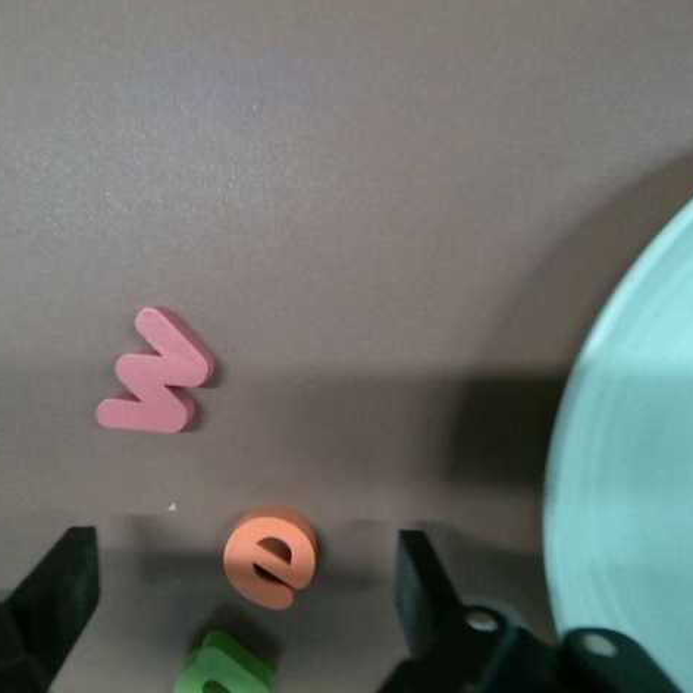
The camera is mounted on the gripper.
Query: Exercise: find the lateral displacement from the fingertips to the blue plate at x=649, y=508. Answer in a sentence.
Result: Measured sideways from the fingers, the position of the blue plate is 104 millimeters right.
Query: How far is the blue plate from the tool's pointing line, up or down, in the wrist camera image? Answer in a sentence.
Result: In the gripper frame, the blue plate's up/down displacement from the approach line is 19 millimeters up.
